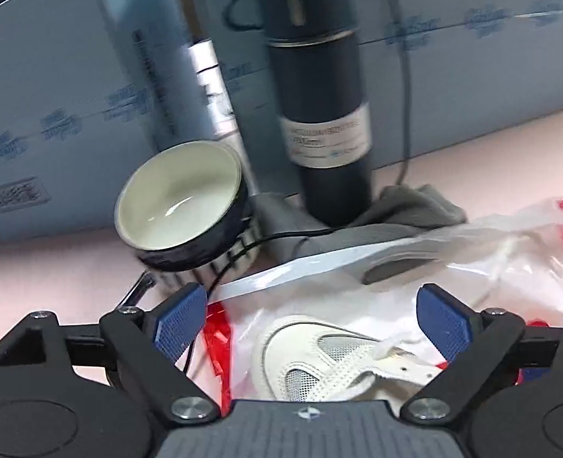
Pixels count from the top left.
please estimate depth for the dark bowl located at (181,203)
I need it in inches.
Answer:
Close to 14.4 in.
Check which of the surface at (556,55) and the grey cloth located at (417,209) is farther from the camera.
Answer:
The surface at (556,55) is the farther one.
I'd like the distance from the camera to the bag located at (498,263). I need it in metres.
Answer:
0.265 m.
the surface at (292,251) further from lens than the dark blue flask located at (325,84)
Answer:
yep
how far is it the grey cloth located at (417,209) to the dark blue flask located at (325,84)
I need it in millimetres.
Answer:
Just about 114 mm.
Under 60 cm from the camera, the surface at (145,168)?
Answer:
yep
